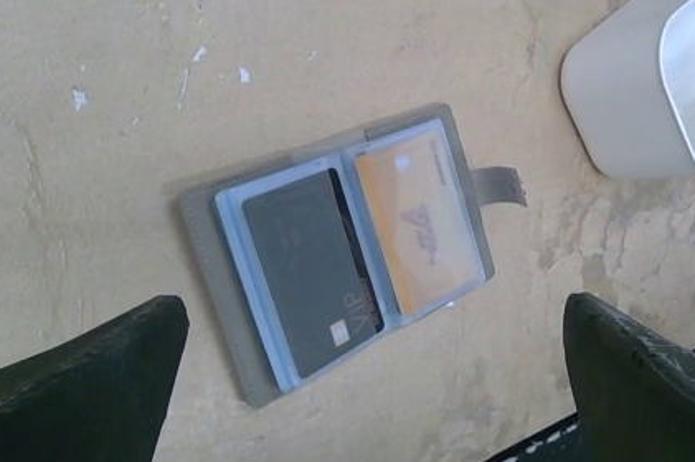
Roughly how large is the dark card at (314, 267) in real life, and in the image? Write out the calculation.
Real span ≈ 8.5 cm
Opposite edges: (287, 184), (343, 353)
Span in the image = √((343 - 287)² + (353 - 184)²) = 178 px
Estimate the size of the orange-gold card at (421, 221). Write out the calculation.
Real span ≈ 8.9 cm
Opposite edges: (396, 140), (445, 299)
Span in the image = √((445 - 396)² + (299 - 140)²) = 166 px
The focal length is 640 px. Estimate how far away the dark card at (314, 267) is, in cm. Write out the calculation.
Depth = focal length × real span / span in the image = 640 × 8.5 / 178 = 30.6 cm
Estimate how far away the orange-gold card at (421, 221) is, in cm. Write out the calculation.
Depth = focal length × real span / span in the image = 640 × 8.9 / 166 = 34.3 cm
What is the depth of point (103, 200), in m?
0.261
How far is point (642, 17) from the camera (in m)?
0.381
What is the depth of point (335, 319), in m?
0.304
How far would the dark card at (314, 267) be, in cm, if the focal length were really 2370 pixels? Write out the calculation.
Depth = focal length × real span / span in the image = 2370 × 8.5 / 178 = 113.2 cm
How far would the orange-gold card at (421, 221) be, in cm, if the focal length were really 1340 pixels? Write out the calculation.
Depth = focal length × real span / span in the image = 1340 × 8.9 / 166 = 71.8 cm
